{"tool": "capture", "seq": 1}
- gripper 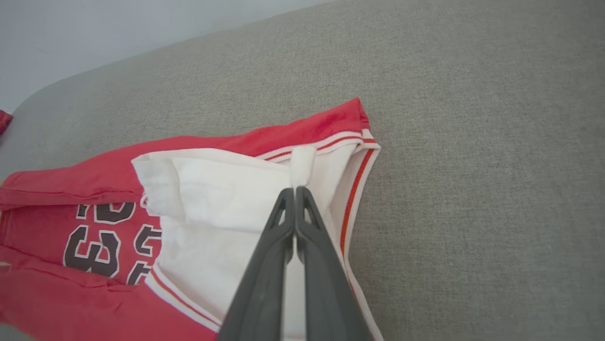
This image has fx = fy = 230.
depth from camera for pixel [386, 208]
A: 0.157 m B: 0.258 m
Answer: A
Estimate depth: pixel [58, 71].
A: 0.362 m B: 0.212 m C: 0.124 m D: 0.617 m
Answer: D
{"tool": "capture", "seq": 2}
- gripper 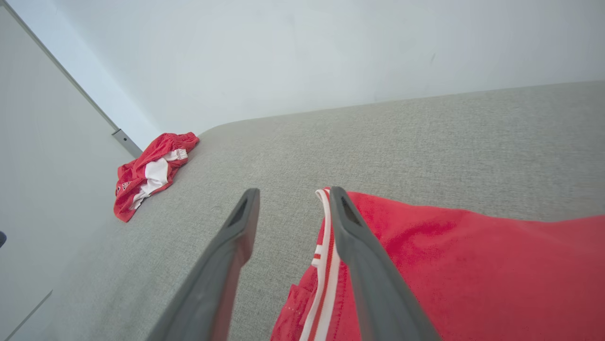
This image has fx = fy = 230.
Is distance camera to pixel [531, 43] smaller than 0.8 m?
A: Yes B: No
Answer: A
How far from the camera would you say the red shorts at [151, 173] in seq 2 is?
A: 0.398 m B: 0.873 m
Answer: A
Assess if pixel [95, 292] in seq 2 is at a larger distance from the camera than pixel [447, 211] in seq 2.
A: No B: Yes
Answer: B
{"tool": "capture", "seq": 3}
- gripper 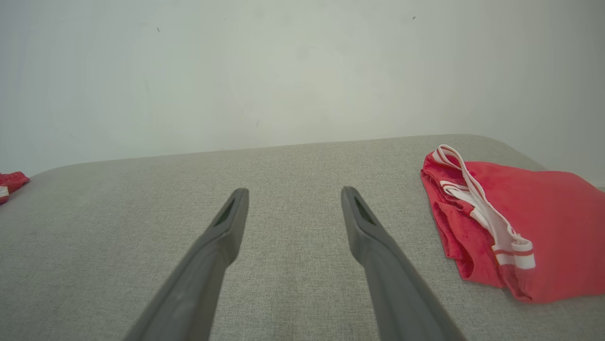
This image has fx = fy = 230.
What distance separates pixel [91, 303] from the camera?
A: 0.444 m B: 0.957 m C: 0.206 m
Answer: C
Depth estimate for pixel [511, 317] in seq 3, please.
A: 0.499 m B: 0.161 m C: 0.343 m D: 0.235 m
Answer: B
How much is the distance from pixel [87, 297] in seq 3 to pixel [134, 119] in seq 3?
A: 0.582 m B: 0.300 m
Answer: A
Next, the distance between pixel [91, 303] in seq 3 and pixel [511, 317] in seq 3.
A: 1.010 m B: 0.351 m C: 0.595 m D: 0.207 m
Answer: B
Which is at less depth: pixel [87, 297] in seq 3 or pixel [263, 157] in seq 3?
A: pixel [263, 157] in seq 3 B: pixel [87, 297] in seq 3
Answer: B
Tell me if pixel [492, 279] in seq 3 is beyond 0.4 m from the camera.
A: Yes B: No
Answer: B
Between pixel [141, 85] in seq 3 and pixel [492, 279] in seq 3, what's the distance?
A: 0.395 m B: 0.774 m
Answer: B
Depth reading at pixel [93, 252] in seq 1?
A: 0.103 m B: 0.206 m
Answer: B
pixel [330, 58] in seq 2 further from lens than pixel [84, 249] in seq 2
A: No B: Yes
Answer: B
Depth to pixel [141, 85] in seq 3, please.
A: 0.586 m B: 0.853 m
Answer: A
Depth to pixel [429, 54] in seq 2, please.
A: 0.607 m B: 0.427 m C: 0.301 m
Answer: B
